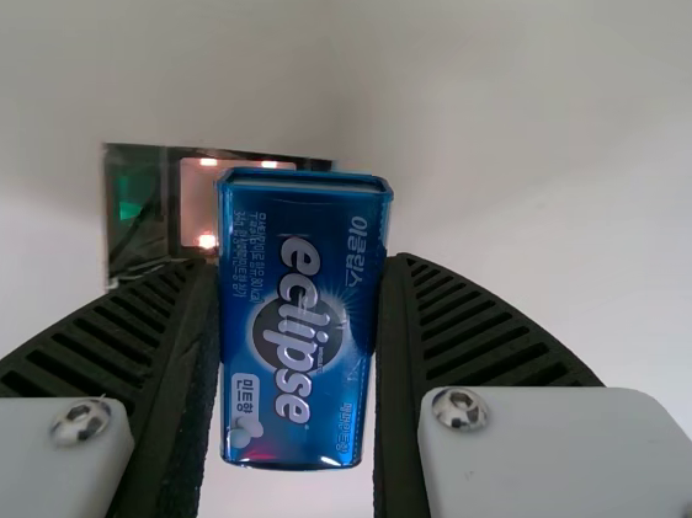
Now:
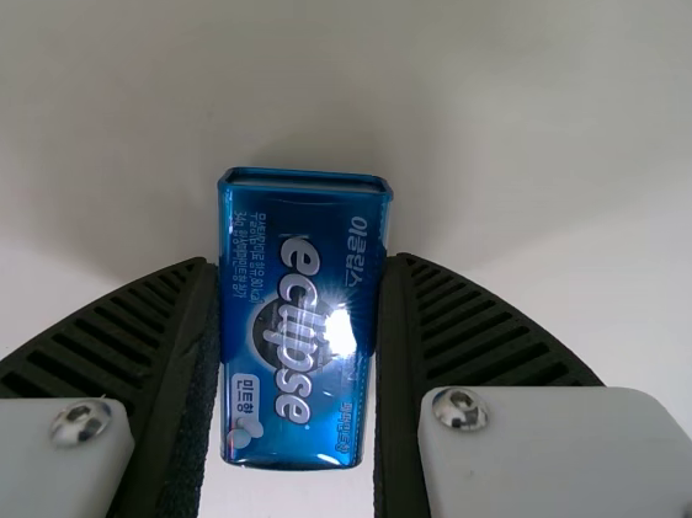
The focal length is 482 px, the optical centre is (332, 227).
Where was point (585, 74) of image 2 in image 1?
out of view
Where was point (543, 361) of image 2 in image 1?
on the gripper
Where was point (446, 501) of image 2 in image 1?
on the gripper
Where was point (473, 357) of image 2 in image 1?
on the gripper
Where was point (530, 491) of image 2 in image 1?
on the gripper
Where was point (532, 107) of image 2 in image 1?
out of view
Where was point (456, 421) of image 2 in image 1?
on the gripper
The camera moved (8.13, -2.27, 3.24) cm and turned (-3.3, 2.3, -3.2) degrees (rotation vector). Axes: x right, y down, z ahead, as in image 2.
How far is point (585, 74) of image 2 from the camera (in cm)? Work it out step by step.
Same point in image 1: out of view, so can't triangulate
Estimated depth: about 12.1 cm
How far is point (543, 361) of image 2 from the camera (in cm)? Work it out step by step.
Same point in image 1: it moves with the camera, so can't triangulate
Estimated depth: about 8.3 cm
